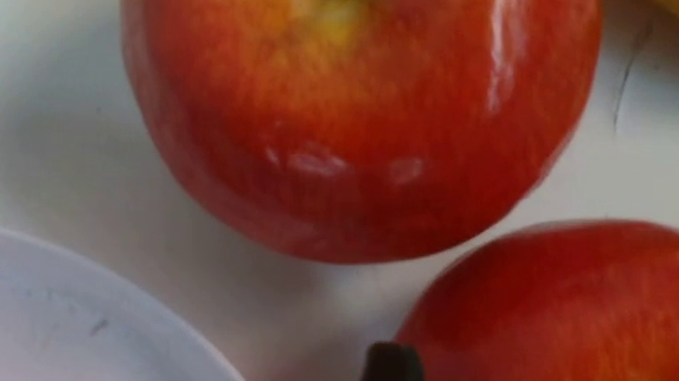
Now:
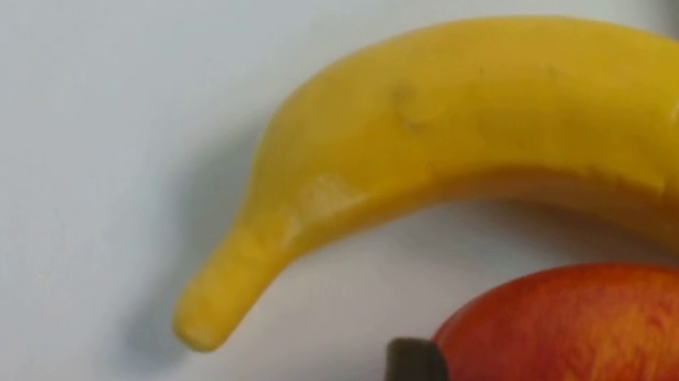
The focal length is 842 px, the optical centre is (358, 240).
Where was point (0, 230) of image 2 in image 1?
out of view
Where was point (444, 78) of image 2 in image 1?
out of view
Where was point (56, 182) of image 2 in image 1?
out of view
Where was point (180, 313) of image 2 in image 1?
out of view
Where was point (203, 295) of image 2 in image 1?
out of view
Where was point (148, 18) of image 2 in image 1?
out of view
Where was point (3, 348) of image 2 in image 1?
out of view
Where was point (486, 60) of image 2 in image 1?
out of view
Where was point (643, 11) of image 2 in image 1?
out of view
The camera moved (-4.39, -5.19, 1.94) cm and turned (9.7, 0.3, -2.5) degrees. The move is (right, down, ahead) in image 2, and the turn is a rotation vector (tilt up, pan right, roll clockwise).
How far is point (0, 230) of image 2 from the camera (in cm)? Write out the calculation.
Same point in image 1: out of view, so can't triangulate
Depth ≈ 18.8 cm
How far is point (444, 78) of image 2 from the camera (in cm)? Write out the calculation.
Same point in image 1: out of view, so can't triangulate
Depth ≈ 15.6 cm
